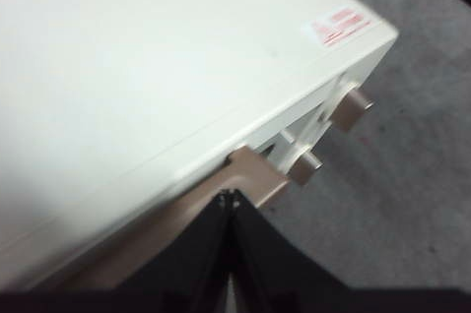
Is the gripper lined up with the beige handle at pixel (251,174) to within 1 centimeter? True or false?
false

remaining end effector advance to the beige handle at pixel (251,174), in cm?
~7.1 centimeters

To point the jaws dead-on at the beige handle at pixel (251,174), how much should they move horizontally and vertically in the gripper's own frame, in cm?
right: 0.9 centimeters, down: 2.3 centimeters

